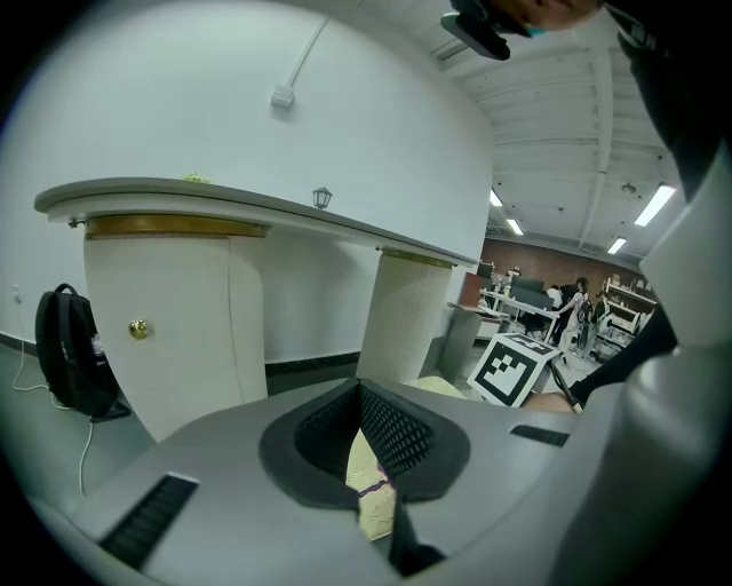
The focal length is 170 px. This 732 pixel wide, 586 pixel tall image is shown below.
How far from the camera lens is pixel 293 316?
78.1 cm

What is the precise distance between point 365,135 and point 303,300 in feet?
2.857

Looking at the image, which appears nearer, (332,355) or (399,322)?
(399,322)

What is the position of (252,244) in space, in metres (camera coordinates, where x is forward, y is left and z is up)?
(0.266, 0.194, 0.085)

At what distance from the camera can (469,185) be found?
118.6cm

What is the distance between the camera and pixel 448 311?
1496 mm

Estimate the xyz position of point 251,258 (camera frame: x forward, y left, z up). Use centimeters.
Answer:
(27.1, 19.8, 6.1)

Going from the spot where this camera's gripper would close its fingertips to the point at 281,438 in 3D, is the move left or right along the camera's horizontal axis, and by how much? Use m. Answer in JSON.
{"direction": "left", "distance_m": 0.037}

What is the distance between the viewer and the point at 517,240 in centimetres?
421.1

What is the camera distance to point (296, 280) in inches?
29.36

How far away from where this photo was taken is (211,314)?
0.684ft

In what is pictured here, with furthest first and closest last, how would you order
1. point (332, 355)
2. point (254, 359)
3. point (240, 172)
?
point (332, 355)
point (240, 172)
point (254, 359)

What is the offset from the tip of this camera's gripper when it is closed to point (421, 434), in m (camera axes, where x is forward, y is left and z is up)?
(-0.053, -0.016, -0.005)

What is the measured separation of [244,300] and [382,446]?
1.012ft

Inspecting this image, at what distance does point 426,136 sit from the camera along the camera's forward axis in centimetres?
84.3

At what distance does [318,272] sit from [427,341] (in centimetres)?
55.5

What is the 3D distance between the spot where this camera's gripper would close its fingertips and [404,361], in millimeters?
555

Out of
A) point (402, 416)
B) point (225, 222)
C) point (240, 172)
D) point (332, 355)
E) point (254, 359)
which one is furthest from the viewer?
point (332, 355)

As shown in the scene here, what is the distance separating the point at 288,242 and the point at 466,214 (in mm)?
1381

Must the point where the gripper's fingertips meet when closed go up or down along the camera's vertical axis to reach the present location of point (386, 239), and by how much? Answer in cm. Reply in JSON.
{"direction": "up", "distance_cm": 15.6}

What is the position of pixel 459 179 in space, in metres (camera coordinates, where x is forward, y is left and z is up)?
(1.095, -0.746, 0.883)

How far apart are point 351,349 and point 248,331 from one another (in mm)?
781

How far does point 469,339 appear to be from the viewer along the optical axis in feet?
4.082

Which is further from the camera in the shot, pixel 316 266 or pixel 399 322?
pixel 316 266

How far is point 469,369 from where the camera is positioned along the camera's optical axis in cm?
131.5

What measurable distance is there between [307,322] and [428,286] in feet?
1.941

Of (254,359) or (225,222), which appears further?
(254,359)
